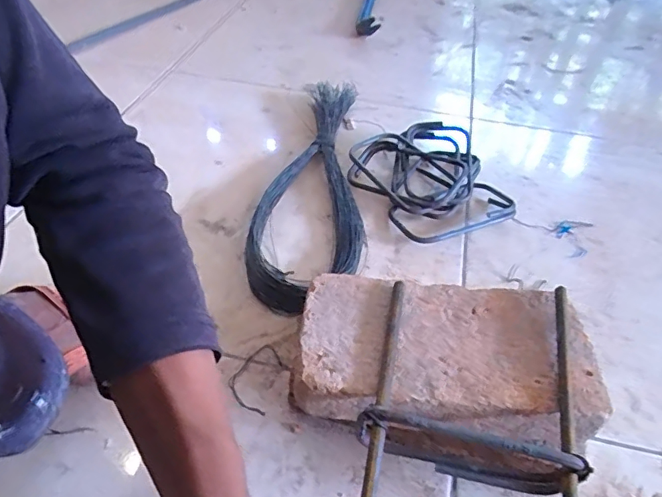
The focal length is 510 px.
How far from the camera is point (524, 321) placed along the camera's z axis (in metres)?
0.376

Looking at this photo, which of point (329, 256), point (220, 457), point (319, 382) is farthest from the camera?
point (329, 256)

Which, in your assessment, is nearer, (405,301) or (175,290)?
(175,290)

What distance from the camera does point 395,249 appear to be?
559mm

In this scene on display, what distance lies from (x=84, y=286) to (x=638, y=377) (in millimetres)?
463

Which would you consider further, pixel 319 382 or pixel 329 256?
pixel 329 256

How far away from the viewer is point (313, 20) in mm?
980

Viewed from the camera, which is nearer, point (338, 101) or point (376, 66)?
point (338, 101)

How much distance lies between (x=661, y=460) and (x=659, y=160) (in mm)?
482

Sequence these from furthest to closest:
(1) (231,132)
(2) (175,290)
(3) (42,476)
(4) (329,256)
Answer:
(1) (231,132), (4) (329,256), (3) (42,476), (2) (175,290)

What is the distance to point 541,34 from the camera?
1.018 m

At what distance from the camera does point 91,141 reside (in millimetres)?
245

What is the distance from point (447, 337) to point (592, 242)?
1.051ft

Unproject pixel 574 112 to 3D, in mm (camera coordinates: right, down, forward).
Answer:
(388, -217, 808)

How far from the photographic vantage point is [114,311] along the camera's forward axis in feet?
0.773

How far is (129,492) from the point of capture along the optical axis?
369mm

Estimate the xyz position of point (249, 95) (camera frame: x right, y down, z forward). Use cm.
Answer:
(-12.3, -23.0, 76.0)

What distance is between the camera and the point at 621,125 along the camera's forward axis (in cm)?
81.1

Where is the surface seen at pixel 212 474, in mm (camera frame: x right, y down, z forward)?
(-49, 92, 207)

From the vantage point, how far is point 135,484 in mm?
373

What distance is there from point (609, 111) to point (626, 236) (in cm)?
29.7

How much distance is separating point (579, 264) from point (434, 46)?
0.553 m

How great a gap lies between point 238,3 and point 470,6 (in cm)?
49.4
